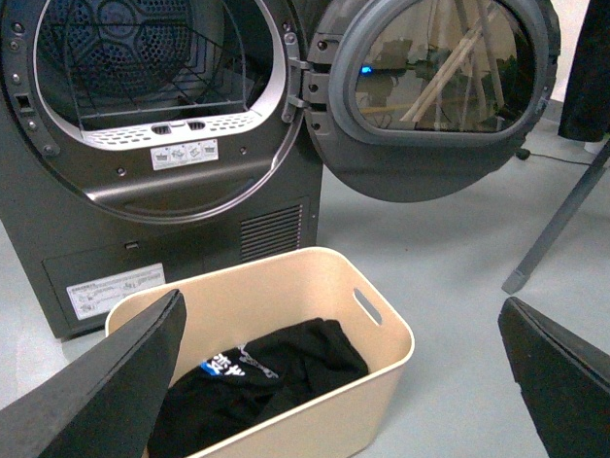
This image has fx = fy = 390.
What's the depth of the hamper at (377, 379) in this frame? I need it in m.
Its depth is about 0.436 m.

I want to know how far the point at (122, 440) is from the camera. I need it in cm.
It's roughly 7.4 cm from the lens.

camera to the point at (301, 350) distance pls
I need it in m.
That's 0.638 m.

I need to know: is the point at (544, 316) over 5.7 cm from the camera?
yep

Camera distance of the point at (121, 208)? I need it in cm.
66.3 cm.

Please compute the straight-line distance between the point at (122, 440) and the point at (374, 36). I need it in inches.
It's about 27.4 in.

